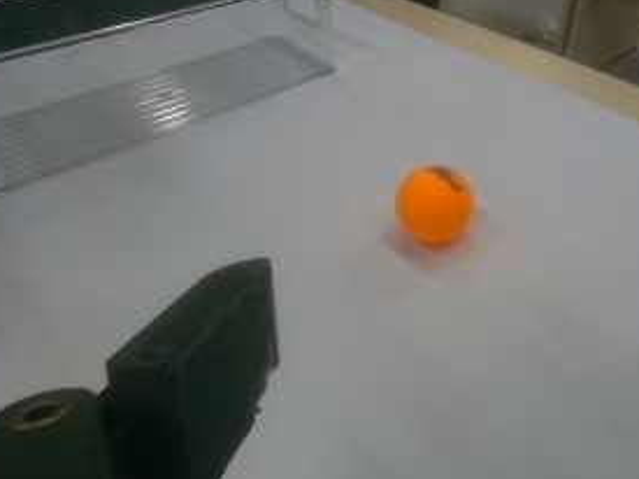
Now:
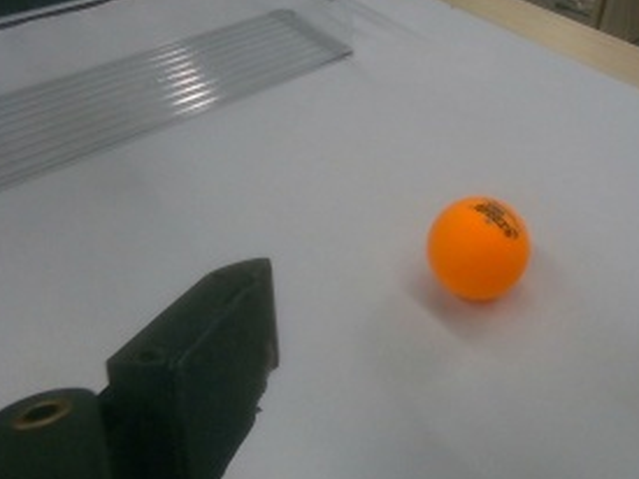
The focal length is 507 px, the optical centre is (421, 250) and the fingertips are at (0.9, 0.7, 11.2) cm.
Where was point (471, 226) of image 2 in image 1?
[426, 184]
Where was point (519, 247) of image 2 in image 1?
[463, 198]
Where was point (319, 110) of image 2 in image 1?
[307, 114]
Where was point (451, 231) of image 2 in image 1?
[412, 188]
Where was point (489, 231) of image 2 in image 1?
[440, 186]
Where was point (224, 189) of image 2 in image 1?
[232, 175]
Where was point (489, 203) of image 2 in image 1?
[440, 167]
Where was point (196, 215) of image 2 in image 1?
[210, 195]
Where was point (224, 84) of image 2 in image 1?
[227, 95]
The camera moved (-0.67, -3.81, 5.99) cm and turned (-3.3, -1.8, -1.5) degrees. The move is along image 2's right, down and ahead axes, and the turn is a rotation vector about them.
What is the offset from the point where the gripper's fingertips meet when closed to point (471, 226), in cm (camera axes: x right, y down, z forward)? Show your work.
Match in image 1: (426, 184)
Lens distortion: small
Corrected for the turn = (426, 184) rotated by (3.3, 1.8, 1.5) degrees = (444, 154)
Disparity in y = 154 - 226 = -72 px
Pixels from centre = 154 - 250 = -96 px
Depth = (focal length × move down - pixels from centre × move ahead) / disparity = (507 × (-3.81) - (-96) × 5.99) / (-72) = (-1931.67 - (-575.04)) / (-72) = -1356.63 / (-72) = 18.8 cm
Right of the camera = (x - centre x) × depth / focal length = (471 - 421) × 18.8 / 507 = 1.9 cm
Down from the camera = (y - centre y) × depth / focal length = (226 - 250) × 18.8 / 507 = -0.9 cm
Offset = (right, down, depth) - fingertips = (1.9, -0.9, 18.8) - (0.9, 0.7, 11.2) = (1.0, -1.6, 7.6) cm
Is that point where the fingertips would close? no
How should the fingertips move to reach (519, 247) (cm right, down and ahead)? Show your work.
Match in image 1: (463, 198)
Lens distortion: small
Corrected for the turn = (463, 198) rotated by (3.3, 1.8, 1.5) degrees = (481, 169)
Disparity in y = 169 - 247 = -78 px
Pixels from centre = 169 - 250 = -81 px
Depth = (focal length × move down - pixels from centre × move ahead) / disparity = (507 × (-3.81) - (-81) × 5.99) / (-78) = (-1931.67 - (-485.19)) / (-78) = -1446.48 / (-78) = 18.5 cm
Right of the camera = (x - centre x) × depth / focal length = (519 - 421) × 18.5 / 507 = 3.6 cm
Down from the camera = (y - centre y) × depth / focal length = (247 - 250) × 18.5 / 507 = -0.1 cm
Offset = (right, down, depth) - fingertips = (3.6, -0.1, 18.5) - (0.9, 0.7, 11.2) = (2.7, -0.8, 7.3) cm
Is that point where the fingertips would close? no
